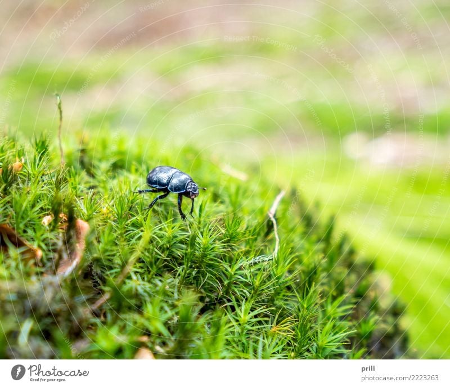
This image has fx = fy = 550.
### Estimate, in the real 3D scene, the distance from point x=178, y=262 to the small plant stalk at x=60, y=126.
6.0 cm.

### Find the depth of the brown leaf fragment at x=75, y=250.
15.3 cm.

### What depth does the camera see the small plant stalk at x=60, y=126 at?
17.8 cm.

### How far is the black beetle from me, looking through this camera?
17.7 cm.

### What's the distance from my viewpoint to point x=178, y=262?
16.0 cm.

